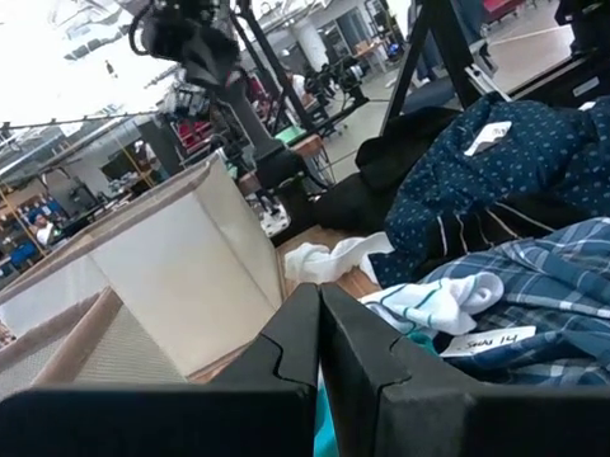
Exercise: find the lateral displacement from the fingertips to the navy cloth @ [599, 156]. 10.1 in right.
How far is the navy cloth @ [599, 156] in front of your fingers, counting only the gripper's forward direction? About 9.9 in.
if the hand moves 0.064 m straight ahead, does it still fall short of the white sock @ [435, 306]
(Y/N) Y.
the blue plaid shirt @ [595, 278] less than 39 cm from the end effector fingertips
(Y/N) Y.
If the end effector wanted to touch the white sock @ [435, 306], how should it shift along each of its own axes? 3.4 in right; 3.1 in down; 5.3 in forward.
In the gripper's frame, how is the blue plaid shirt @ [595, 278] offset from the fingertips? 6.8 in right; 2.0 in down; 4.7 in forward.
